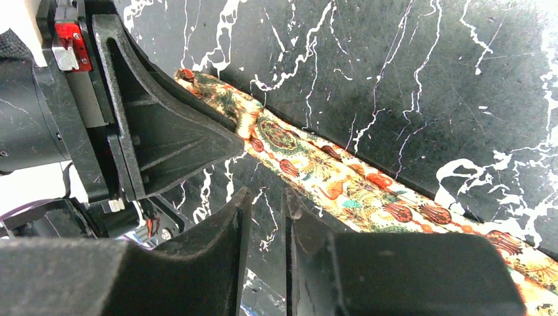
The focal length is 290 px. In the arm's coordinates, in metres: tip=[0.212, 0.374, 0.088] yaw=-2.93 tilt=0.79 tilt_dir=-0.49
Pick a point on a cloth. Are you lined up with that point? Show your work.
Cloth: at (372, 203)
Spot straight below the gripper: (322, 158)
Offset right in the image: about 0.037 m
Offset up in the image: about -0.021 m
Image right, in the arm's axes = (cos(yaw), sin(yaw)) = (cos(-2.93), sin(-2.93)) = (-0.978, -0.210)
Image up, in the arm's axes = (-sin(yaw), cos(yaw)) = (0.210, -0.978)
Move = offset right * image right + offset up * image up = 0.037 * (-0.978, -0.210) + (-0.021) * (0.210, -0.978) = (-0.041, 0.013) m
Goal = tip + move = (0.212, 0.374) + (-0.041, 0.013) = (0.171, 0.387) m
Distance to move = sqrt((-0.041)^2 + 0.013^2) = 0.043 m
Lined up (within 0.02 m)? 0.043 >= 0.02, so no
